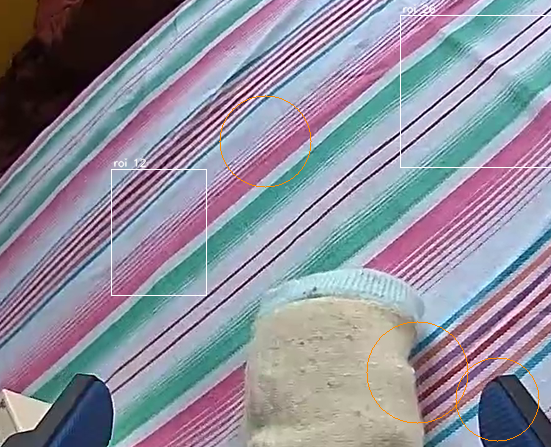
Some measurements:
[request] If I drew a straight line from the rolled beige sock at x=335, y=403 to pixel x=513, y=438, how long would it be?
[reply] About 56 millimeters apart.
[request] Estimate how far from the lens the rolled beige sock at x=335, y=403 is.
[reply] About 137 millimeters from the camera.
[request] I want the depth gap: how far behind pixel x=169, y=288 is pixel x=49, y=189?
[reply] 89 millimeters behind.
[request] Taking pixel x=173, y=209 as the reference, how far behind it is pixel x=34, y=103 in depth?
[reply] by 355 millimeters
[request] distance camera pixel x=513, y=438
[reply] Around 92 millimeters.
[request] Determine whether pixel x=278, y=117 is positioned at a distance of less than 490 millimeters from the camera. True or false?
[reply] True
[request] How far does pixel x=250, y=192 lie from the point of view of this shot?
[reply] Looks like 242 millimeters.
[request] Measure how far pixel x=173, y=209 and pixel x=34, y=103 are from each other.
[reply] I'd say 467 millimeters.
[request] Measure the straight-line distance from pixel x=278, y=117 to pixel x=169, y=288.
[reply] That's roughly 98 millimeters.
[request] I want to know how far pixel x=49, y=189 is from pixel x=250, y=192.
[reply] Close to 168 millimeters.
